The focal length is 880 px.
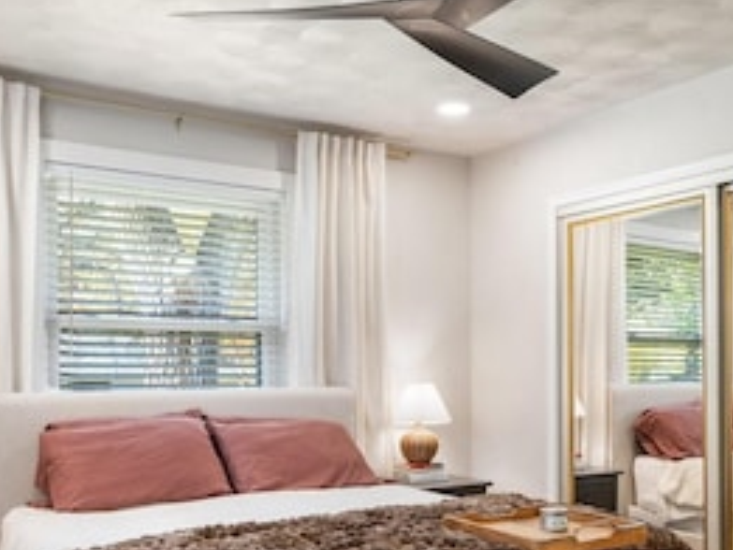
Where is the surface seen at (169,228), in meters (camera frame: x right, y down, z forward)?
(-0.94, -0.21, 4.38)

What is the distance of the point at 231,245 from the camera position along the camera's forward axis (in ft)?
14.9

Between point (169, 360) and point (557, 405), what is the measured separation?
77.8 inches

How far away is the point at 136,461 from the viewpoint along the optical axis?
3.45 meters

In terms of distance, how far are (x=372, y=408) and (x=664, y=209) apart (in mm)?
1800

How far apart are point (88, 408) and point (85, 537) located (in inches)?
42.8

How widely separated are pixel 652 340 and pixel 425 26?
2.16m

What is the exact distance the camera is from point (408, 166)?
16.7ft

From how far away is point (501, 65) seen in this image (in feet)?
8.21

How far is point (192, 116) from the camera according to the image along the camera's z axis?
174 inches

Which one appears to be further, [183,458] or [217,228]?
[217,228]

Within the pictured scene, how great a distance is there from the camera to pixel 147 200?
4.34 metres

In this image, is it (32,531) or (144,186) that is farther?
(144,186)

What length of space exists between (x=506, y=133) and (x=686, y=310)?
1465 millimetres

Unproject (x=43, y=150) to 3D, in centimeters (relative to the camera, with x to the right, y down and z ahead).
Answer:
(-142, -54, 409)

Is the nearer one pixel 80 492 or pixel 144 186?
pixel 80 492

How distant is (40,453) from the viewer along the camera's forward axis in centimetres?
363

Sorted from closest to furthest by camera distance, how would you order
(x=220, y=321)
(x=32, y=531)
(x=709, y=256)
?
(x=32, y=531)
(x=709, y=256)
(x=220, y=321)

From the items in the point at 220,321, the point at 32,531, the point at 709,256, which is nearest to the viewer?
the point at 32,531

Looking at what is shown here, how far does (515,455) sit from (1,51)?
314cm

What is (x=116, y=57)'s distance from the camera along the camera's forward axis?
3735mm

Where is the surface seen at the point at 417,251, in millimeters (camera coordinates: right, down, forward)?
(300, -124, 5052)

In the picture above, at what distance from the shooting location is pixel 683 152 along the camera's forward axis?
3.86 metres
